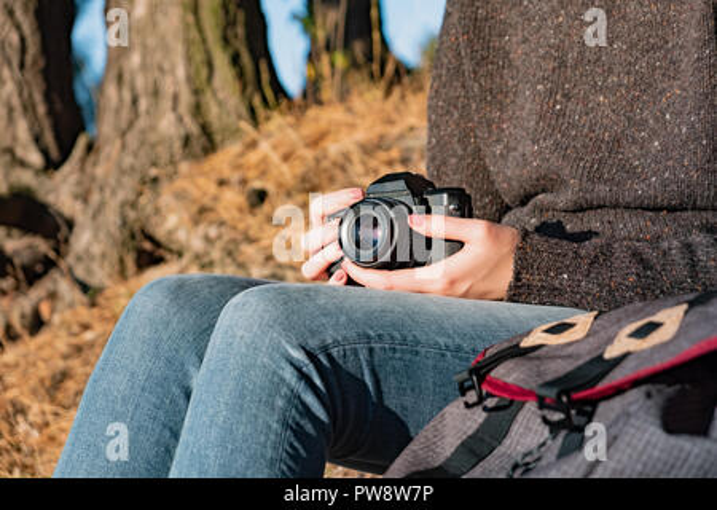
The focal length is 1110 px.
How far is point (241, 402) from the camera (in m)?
0.870
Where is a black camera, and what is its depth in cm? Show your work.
Pixel: (391, 227)
Endpoints: (329, 270), (469, 196)
Apparent span = √((469 − 329)² + (270 − 196)²) = 158 px
Real span ≈ 15.6 cm
Distance from the camera = focal length × real span / apparent span = 1110 × 15.6 / 158 = 109.6 cm
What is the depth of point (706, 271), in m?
0.978
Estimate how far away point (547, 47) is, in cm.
120.7
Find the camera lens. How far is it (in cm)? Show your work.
Pixel: (373, 231)
Endpoints: (356, 262), (391, 200)
Apparent span = √((391 − 356)² + (262 − 200)²) = 71 px
Real span ≈ 7.0 cm
Distance from the camera = focal length × real span / apparent span = 1110 × 7.0 / 71 = 109.4 cm
